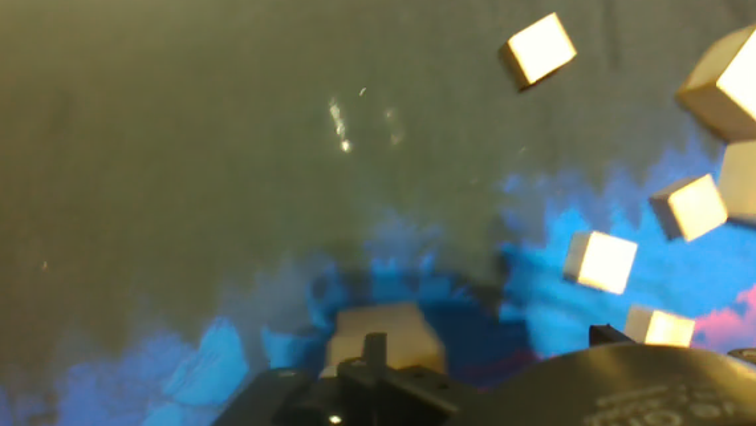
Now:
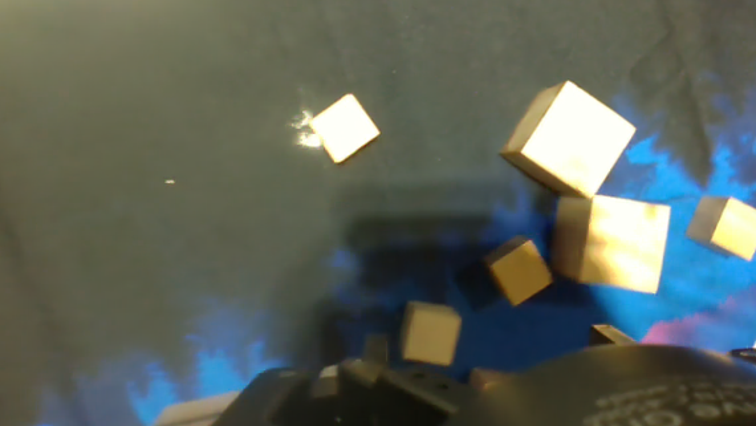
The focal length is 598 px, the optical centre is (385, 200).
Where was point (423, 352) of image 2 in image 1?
[596, 279]
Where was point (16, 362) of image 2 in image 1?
[198, 253]
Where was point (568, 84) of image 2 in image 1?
out of view
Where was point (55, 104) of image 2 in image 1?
[262, 10]
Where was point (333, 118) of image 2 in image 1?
[532, 37]
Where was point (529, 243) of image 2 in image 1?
[708, 179]
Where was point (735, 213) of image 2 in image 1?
out of view
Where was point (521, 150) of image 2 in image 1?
[716, 84]
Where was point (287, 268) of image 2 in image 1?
[461, 188]
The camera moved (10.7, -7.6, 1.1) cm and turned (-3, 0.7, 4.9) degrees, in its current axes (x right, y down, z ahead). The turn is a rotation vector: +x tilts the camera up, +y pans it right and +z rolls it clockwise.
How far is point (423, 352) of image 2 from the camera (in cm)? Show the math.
Match in image 1: (596, 279)
Lens distortion: small
With the camera's turn undone = (596, 279) rotated by (3, -0.7, -4.9) degrees = (591, 229)
Parallax in x = 591 - 423 = 168 px
Pixels from centre = 591 - 385 = 206 px
Depth = (focal length * move right - pixels from centre * move ahead) / parallax = (598 * 10.7 - 206 * 1.1) / 168 = (6398.6 - 226.6) / 168 = 6172 / 168 = 36.7 cm
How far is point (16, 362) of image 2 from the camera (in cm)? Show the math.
Match in image 1: (198, 253)
Lens distortion: small
With the camera's turn undone = (198, 253) rotated by (3, -0.7, -4.9) degrees = (195, 238)
Parallax in x = 195 - 16 = 179 px
Pixels from centre = 195 - 385 = -190 px
Depth = (focal length * move right - pixels from centre * move ahead) / parallax = (598 * 10.7 - (-190) * 1.1) / 179 = (6398.6 - (-209)) / 179 = 6607.6 / 179 = 36.9 cm
